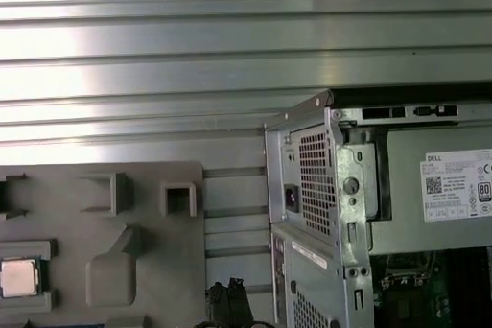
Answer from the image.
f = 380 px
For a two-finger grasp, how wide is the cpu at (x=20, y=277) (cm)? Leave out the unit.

3.4

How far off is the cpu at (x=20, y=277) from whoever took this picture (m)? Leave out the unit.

0.345

